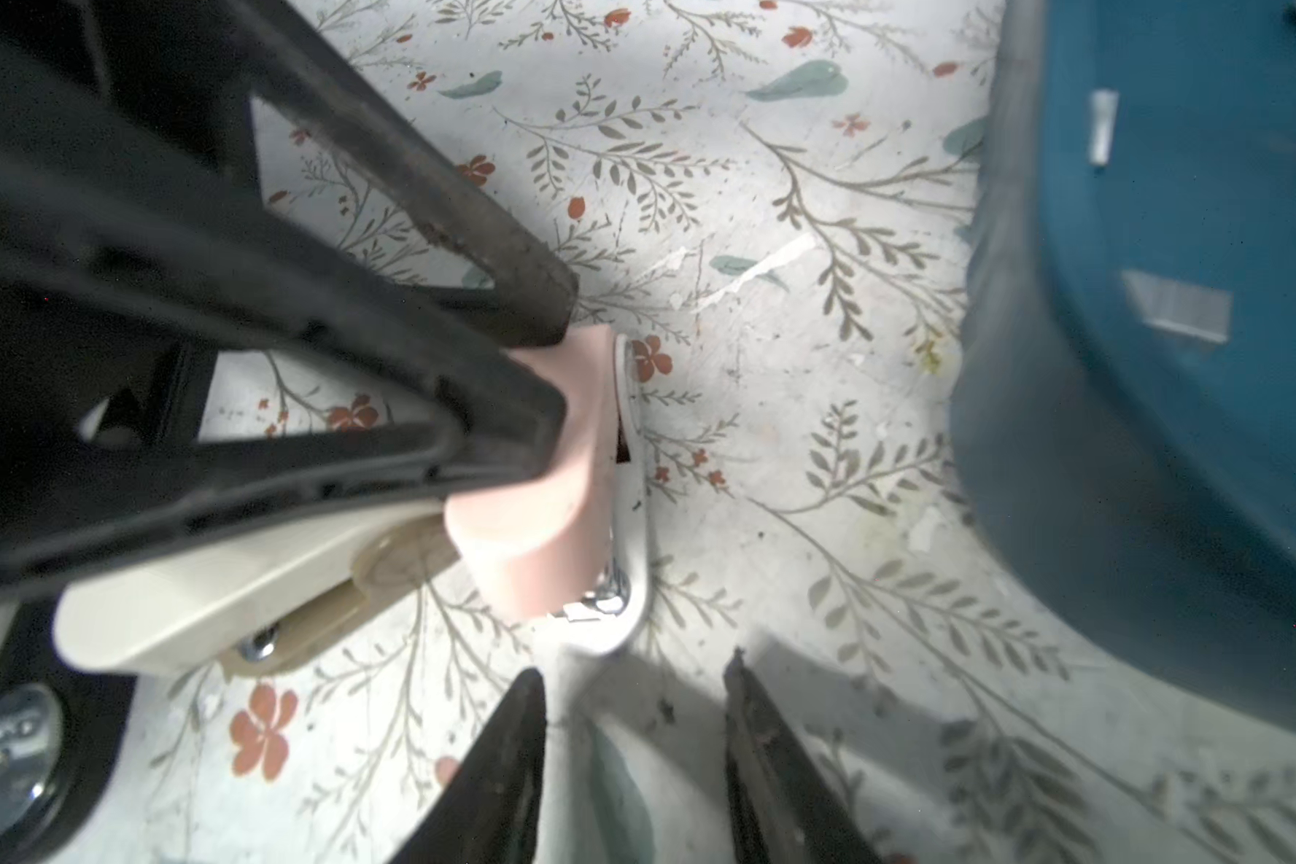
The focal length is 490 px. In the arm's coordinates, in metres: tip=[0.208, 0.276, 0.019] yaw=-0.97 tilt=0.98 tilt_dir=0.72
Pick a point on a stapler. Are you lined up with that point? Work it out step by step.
Stapler: at (537, 519)
Spot straight below the gripper: (638, 695)
Error right in the image ≈ -0.005 m
Error up in the image ≈ 0.019 m
Image right, in the arm's axes = (cos(yaw), sin(yaw)) = (cos(-0.97), sin(-0.97)) = (0.565, -0.825)
Image up, in the arm's axes = (-sin(yaw), cos(yaw)) = (0.825, 0.565)
Move = error right · image right + error up · image up = -0.005 · (0.565, -0.825) + 0.019 · (0.825, 0.565) = (0.013, 0.015) m
Goal = tip + move = (0.208, 0.276) + (0.013, 0.015) = (0.221, 0.291) m
Length of the move = √(0.013² + 0.015²) = 0.01985 m
Lined up (within 0.02 m)? 0.01985 < 0.02, so yes
